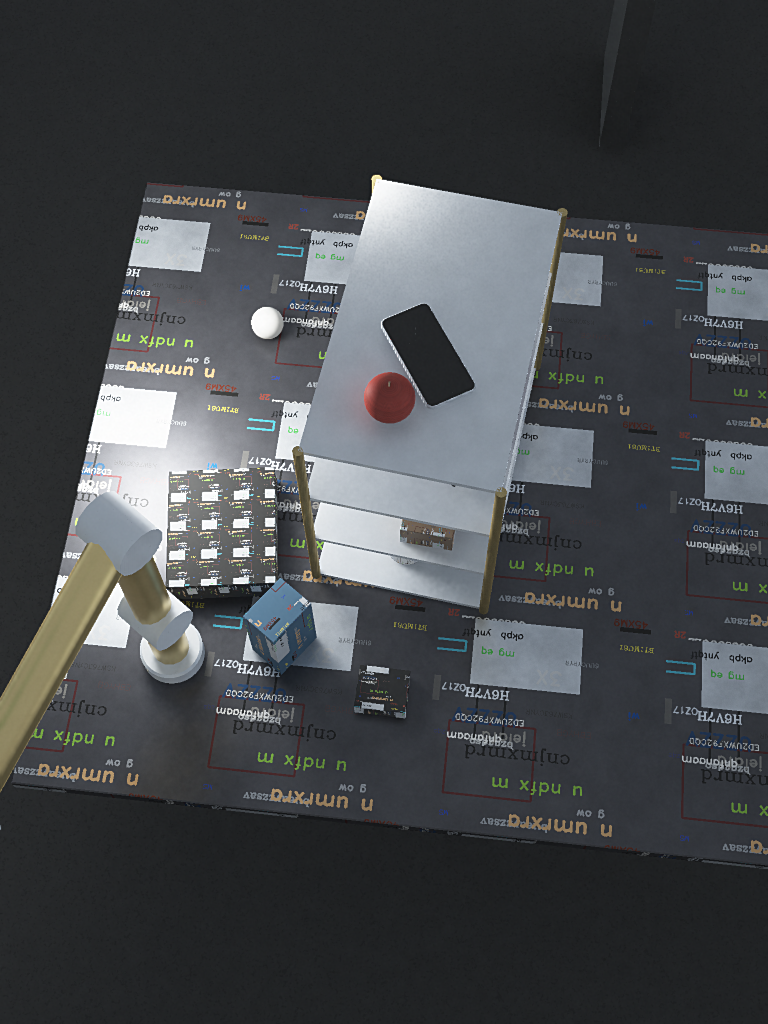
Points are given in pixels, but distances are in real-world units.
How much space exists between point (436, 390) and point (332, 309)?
0.65 meters

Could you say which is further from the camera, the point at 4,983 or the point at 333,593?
the point at 4,983

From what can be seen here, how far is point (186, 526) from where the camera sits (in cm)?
225.6

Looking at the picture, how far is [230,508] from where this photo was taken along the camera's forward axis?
7.442 feet

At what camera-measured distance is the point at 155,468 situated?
7.750ft

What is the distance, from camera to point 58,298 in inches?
134.90

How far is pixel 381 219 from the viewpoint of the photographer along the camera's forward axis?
2.03 metres

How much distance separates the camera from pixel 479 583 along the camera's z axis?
2.26m

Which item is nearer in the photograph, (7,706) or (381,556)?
(7,706)

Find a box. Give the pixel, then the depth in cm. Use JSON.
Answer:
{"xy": [382, 691], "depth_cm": 216.0}

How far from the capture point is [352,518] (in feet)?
7.05

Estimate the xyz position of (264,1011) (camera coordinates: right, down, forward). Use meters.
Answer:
(-0.236, 0.985, 2.717)

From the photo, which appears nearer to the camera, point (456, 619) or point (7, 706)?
point (7, 706)

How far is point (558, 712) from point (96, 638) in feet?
2.47

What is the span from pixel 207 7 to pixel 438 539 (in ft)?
7.62

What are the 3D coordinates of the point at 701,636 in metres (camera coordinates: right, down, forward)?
(0.512, 0.201, 2.222)

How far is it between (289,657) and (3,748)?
55.2 centimetres

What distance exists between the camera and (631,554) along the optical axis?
2.28 metres
